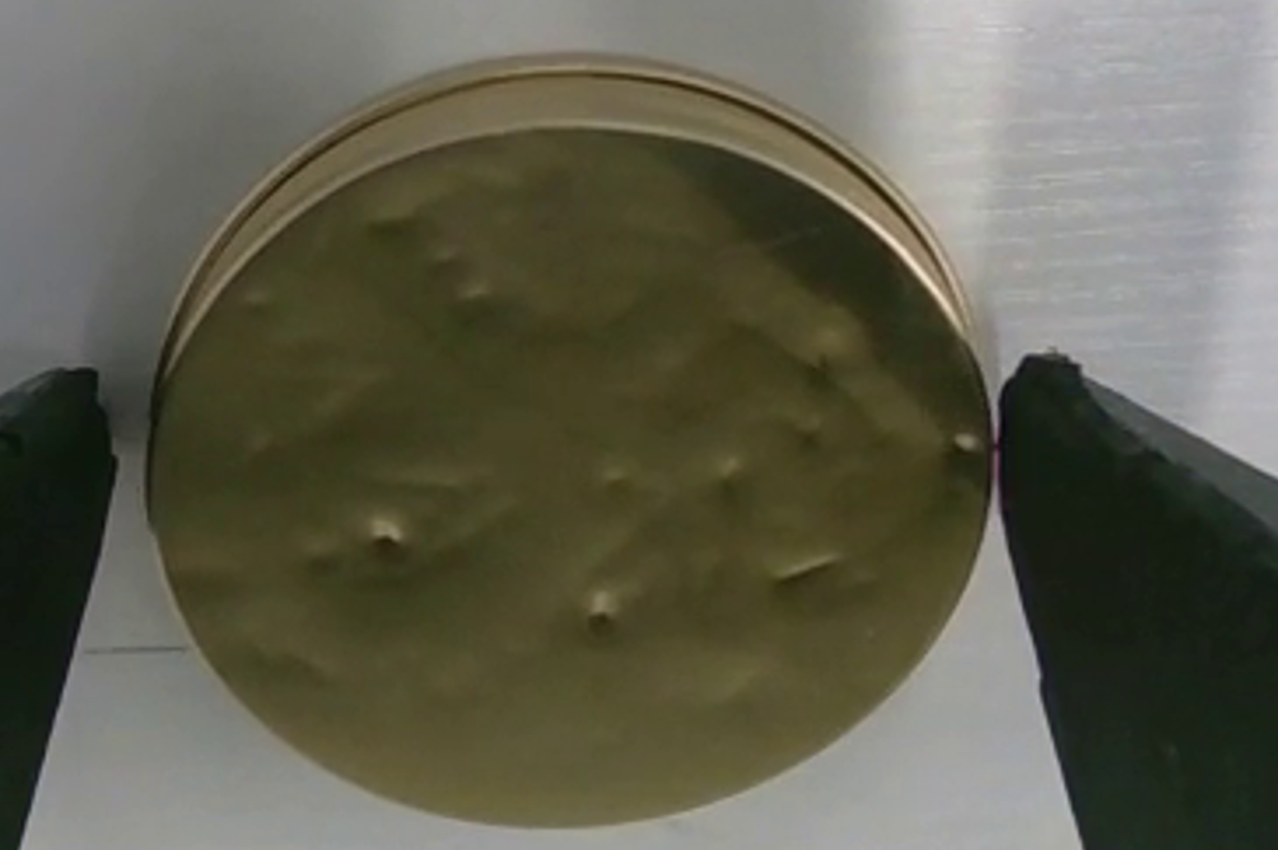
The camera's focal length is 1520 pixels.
How wide is the gold lid, so I know how far to open the claw, in mm? Answer: 77
What's the z-distance of the gold lid from the camera, in mm? Answer: 136
